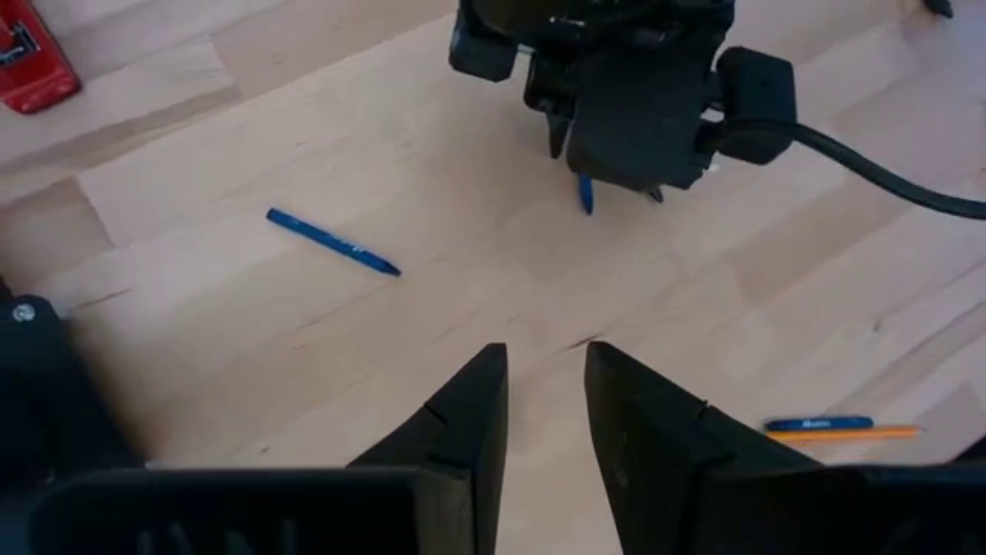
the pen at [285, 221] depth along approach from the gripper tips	8.0 inches
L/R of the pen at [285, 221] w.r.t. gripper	left
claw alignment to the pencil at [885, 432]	right 11.2 inches, then down 7.2 inches
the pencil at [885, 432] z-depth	14.9 inches
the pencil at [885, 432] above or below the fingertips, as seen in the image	below
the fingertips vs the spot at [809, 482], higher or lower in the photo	higher
